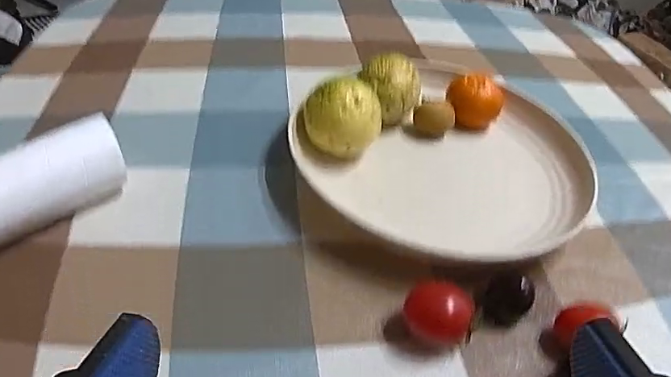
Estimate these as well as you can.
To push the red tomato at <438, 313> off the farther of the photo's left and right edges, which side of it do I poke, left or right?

right

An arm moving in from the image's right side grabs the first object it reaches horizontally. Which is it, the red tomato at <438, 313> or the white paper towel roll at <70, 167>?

the red tomato

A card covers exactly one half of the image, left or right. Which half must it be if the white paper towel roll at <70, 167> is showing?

right

